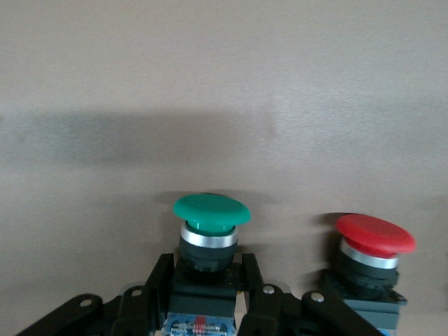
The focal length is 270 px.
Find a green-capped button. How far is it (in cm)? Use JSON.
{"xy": [212, 213], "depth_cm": 12.8}
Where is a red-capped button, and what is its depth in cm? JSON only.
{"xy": [375, 237], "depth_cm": 13.4}
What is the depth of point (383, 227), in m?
0.15
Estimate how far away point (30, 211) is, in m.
0.16
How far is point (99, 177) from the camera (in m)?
0.15
